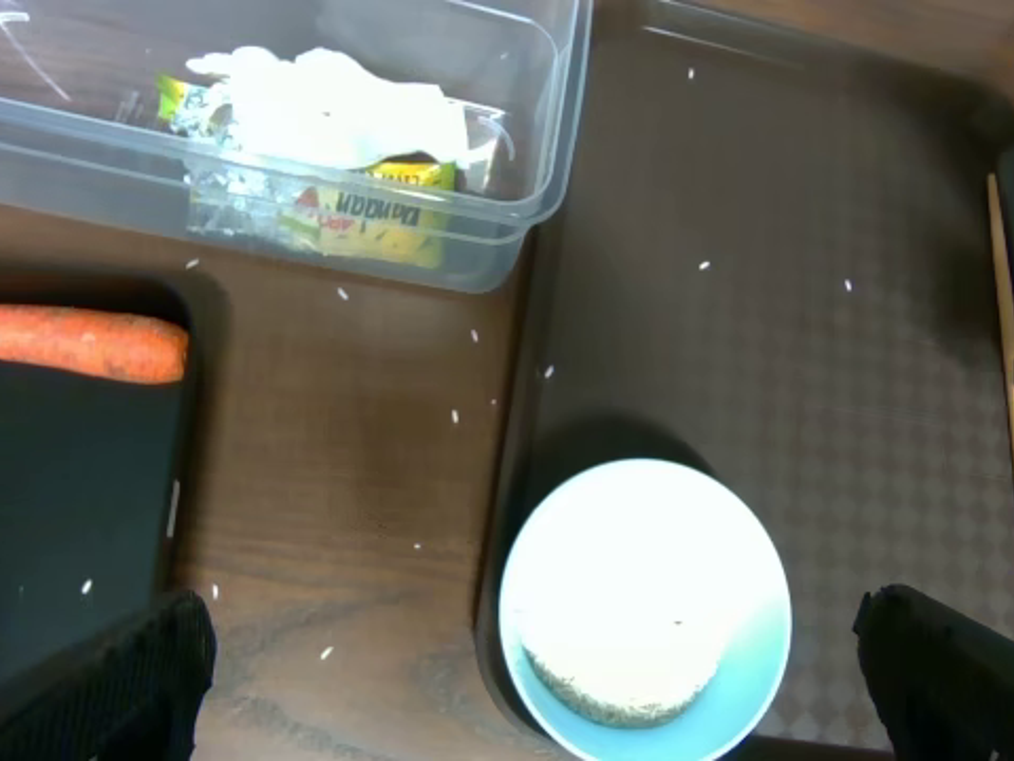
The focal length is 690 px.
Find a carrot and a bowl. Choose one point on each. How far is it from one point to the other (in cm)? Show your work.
Carrot: at (123, 347), depth ≈ 28.0 cm
Bowl: at (641, 518), depth ≈ 30.2 cm
Offset in the image plane ≈ 22.8 cm
Depth offset = 30.2 − 28.0 = 2.2 cm
Total distance = √(offset in the image plane² + depth offset²) = √(22.8² + 2.2²) = 22.9 cm
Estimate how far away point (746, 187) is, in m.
0.39
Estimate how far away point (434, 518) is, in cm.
31.4
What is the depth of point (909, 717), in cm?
8.5
